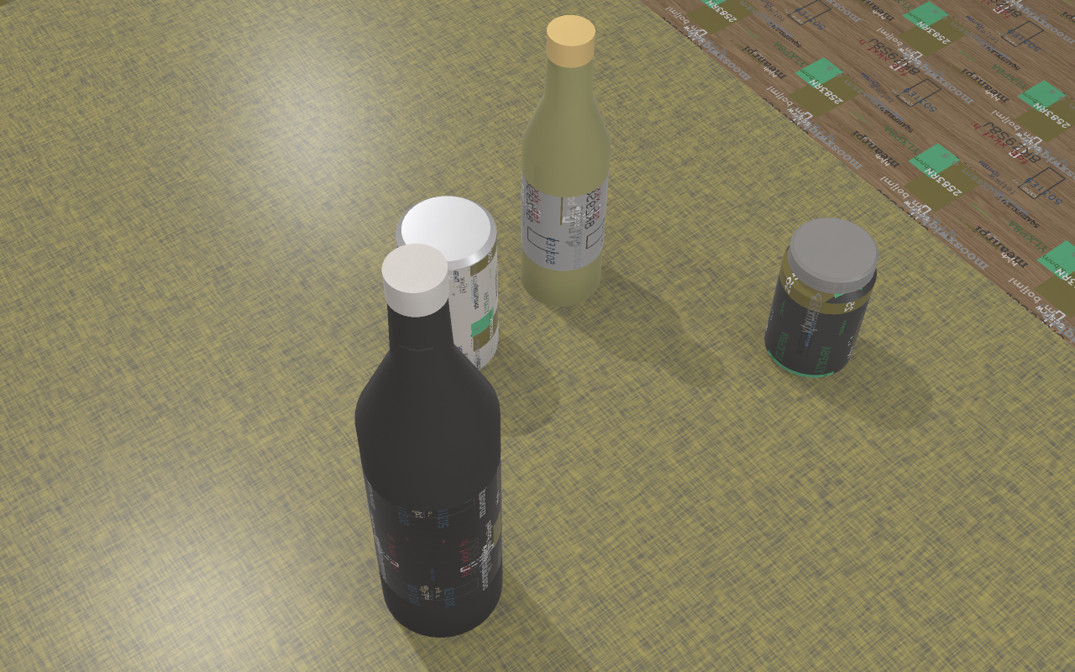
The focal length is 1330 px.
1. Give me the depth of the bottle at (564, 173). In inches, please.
34.4 inches
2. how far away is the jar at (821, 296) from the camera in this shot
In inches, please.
34.4 inches
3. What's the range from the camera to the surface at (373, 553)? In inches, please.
33.6 inches
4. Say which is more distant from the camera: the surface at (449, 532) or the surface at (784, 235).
The surface at (784, 235)
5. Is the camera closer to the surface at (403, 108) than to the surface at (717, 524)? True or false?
False
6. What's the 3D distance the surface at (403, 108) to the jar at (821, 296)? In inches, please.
16.4 inches
